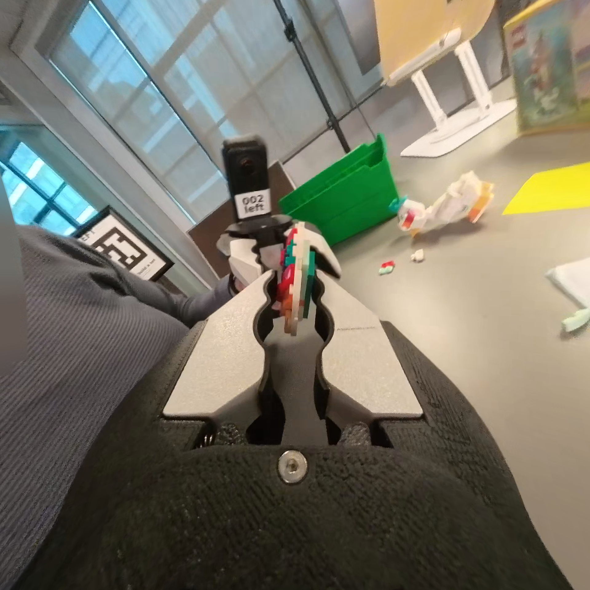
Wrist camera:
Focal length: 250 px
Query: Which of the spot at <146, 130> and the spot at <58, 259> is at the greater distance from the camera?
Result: the spot at <146, 130>
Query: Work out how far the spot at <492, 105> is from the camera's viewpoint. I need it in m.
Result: 0.527 meters
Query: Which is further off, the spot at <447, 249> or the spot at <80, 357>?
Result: the spot at <447, 249>
